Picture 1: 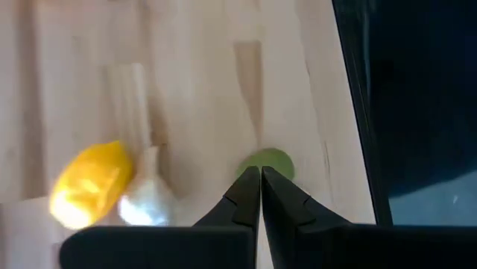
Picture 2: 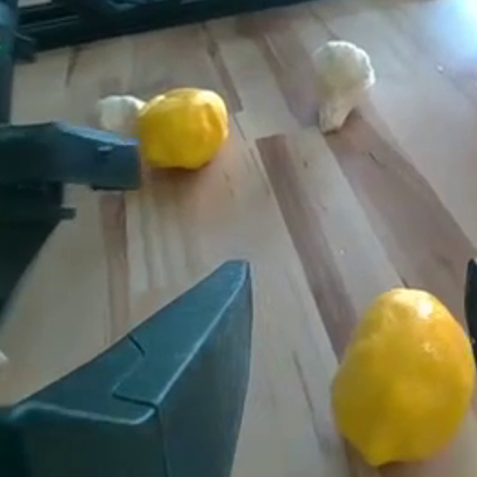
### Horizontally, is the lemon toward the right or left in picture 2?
right

